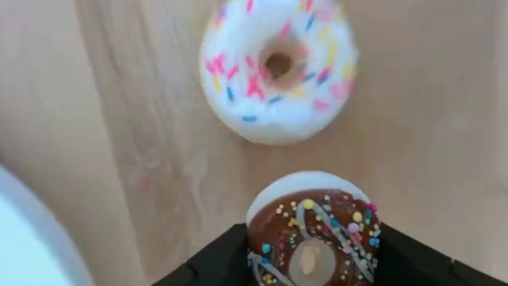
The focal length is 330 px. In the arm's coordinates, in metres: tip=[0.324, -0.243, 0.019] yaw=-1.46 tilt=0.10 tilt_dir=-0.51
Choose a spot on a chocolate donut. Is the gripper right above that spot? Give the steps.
Chocolate donut: pixel (313, 221)
Going straight down, the gripper lands at: (304, 229)
Gap right in the image ≈ -0.002 m
Gap up in the image ≈ 0.013 m
Image right, in the arm's axes = (cos(yaw), sin(yaw)) = (cos(-1.46), sin(-1.46)) = (0.111, -0.994)
Image up, in the arm's axes = (-sin(yaw), cos(yaw)) = (0.994, 0.111)
Move = gap right * image right + gap up * image up = -0.002 * (0.111, -0.994) + 0.013 * (0.994, 0.111) = (0.013, 0.003) m
Goal = tip + move = (0.324, -0.243) + (0.013, 0.003) = (0.337, -0.240) m
Distance to move = sqrt(0.013^2 + 0.003^2) = 0.013 m
Lined up (within 0.02 m)? 0.013 < 0.02, so yes
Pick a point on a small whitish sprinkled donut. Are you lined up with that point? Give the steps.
Small whitish sprinkled donut: pixel (278, 50)
Going straight down, the gripper lands at: (304, 229)
Gap right in the image ≈ -0.009 m
Gap up in the image ≈ 0.056 m
Image right, in the arm's axes = (cos(yaw), sin(yaw)) = (cos(-1.46), sin(-1.46)) = (0.111, -0.994)
Image up, in the arm's axes = (-sin(yaw), cos(yaw)) = (0.994, 0.111)
Move = gap right * image right + gap up * image up = -0.009 * (0.111, -0.994) + 0.056 * (0.994, 0.111) = (0.055, 0.015) m
Goal = tip + move = (0.324, -0.243) + (0.055, 0.015) = (0.379, -0.228) m
Distance to move = sqrt(0.055^2 + 0.015^2) = 0.057 m
Lined up (within 0.02 m)? 0.057 >= 0.02, so no
